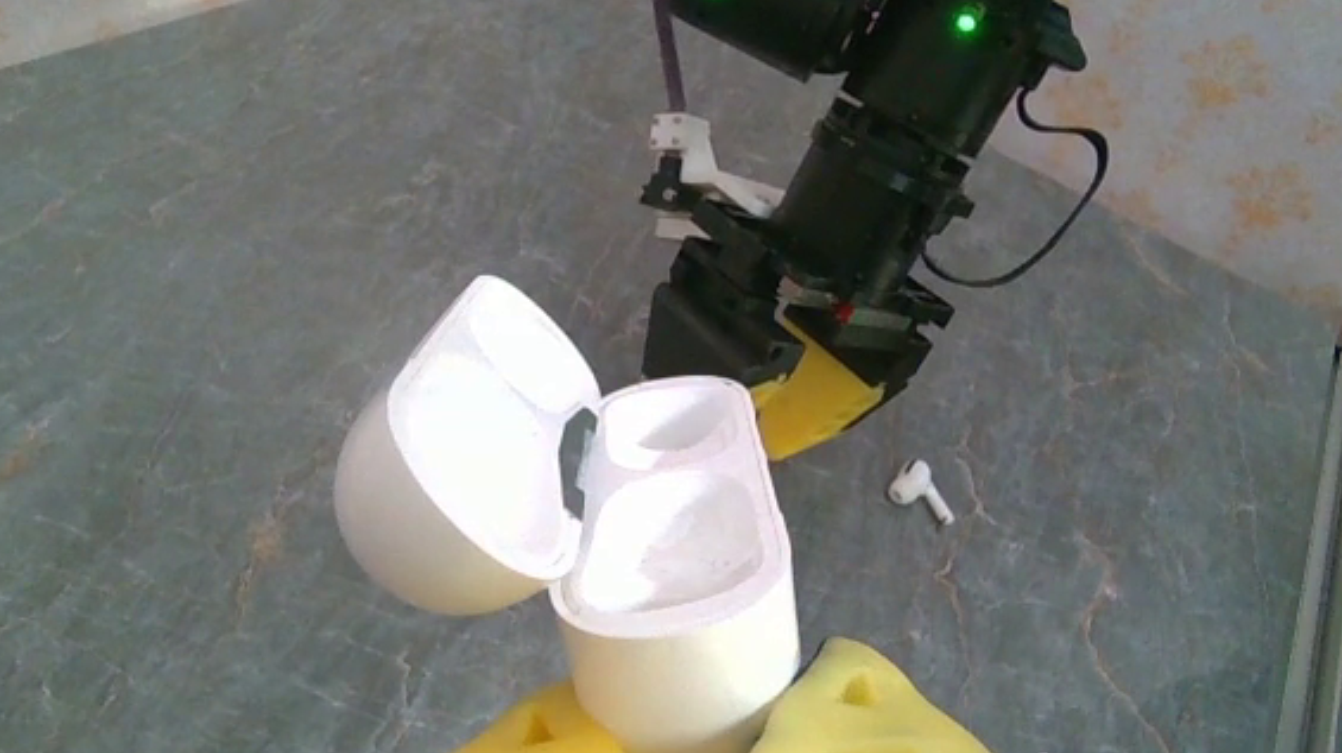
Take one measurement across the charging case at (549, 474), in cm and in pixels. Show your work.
Actual span: about 4.4 cm
Endpoints: (411, 356), (787, 680)
Apparent span = sqrt((787 - 411)^2 + (680 - 356)^2) = 496 px
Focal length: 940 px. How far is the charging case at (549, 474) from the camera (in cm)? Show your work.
Distance = focal length * actual span / apparent span = 940 * 4.4 / 496 = 8.3 cm
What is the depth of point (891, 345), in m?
0.37
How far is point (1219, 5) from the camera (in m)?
0.61
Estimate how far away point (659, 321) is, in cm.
36.2
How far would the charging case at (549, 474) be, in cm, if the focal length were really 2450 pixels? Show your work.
Distance = focal length * actual span / apparent span = 2450 * 4.4 / 496 = 21.7 cm
